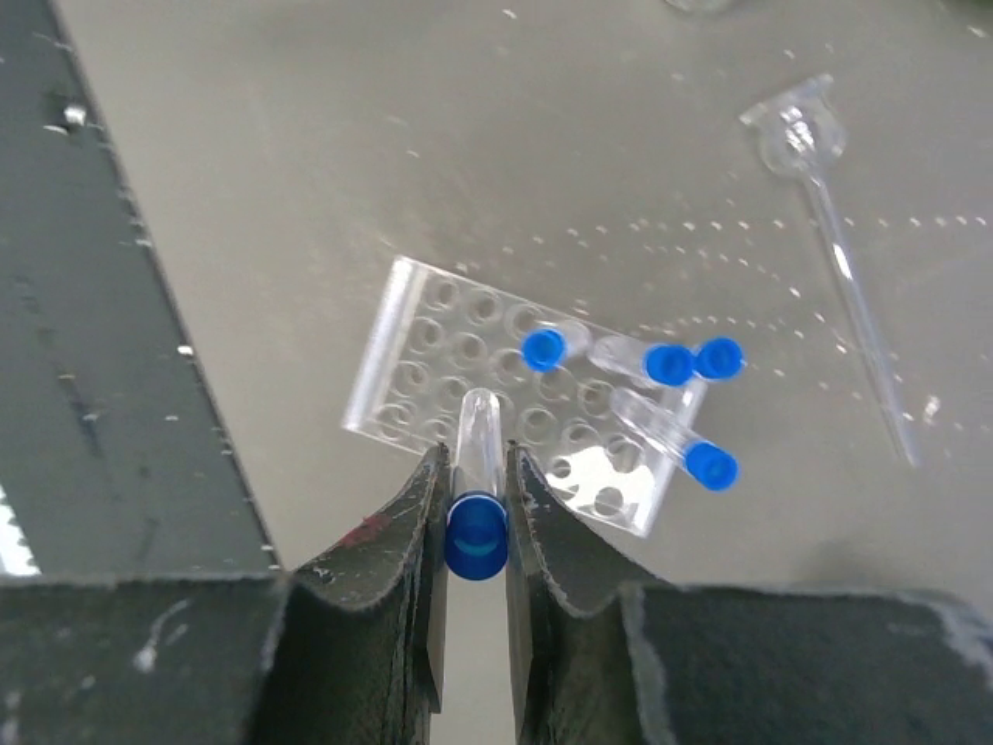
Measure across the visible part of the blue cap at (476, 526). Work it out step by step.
Actual size ≈ 1.7 cm
Opposite edges: (476, 494), (476, 579)
Size in the image = 579 − 494 = 85 px
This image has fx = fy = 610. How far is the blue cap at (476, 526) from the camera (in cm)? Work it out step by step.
Distance = focal length × actual size ÷ size in the image = 610 × 1.7 ÷ 85 = 12.2 cm
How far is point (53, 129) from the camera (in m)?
0.275
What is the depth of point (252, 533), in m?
0.292
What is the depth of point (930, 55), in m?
0.256
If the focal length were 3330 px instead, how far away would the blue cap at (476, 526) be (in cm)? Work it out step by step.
Distance = focal length × actual size ÷ size in the image = 3330 × 1.7 ÷ 85 = 66.6 cm
